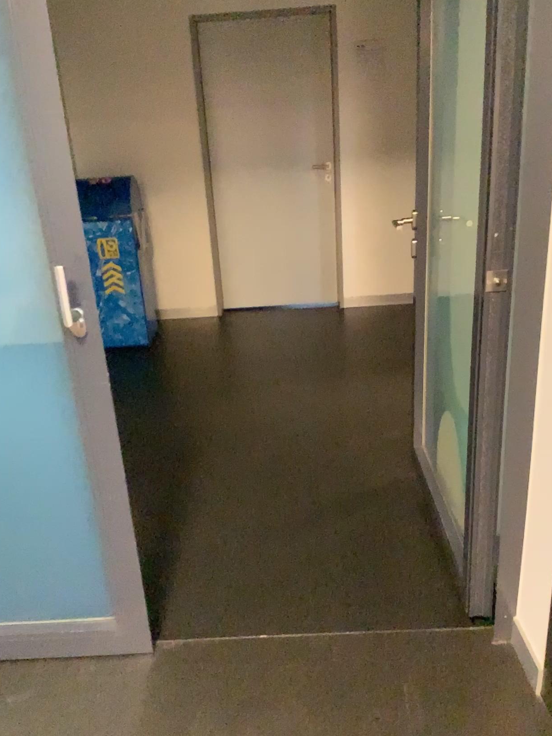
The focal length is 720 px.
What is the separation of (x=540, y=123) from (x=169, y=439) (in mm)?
2356

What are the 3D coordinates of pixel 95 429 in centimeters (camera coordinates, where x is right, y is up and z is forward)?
(-44, -15, 176)

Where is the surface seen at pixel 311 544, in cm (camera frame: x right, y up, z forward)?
(12, -63, 255)

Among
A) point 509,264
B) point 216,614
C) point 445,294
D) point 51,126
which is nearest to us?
point 51,126

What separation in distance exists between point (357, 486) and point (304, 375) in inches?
51.7

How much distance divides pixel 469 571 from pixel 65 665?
1.18 m

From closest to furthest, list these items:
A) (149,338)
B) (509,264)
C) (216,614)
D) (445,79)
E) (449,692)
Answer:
(509,264) < (449,692) < (216,614) < (445,79) < (149,338)

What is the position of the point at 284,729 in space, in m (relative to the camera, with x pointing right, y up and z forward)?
(0.02, -0.89, 1.75)

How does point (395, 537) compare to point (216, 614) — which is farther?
point (395, 537)

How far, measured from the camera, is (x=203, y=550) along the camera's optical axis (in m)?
2.54

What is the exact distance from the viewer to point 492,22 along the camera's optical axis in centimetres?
155

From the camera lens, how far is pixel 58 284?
1644 millimetres

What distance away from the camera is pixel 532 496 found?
1.75m

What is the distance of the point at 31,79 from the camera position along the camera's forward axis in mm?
1485

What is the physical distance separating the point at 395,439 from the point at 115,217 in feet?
7.96

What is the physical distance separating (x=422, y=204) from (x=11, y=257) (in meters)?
1.45

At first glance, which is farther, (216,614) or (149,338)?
(149,338)

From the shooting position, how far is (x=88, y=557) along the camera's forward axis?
1980 millimetres

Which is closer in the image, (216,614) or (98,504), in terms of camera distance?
(98,504)

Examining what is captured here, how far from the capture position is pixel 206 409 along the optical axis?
3761 mm

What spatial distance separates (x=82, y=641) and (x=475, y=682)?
1.07m

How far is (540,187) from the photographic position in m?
1.56

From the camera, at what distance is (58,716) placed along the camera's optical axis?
183 cm
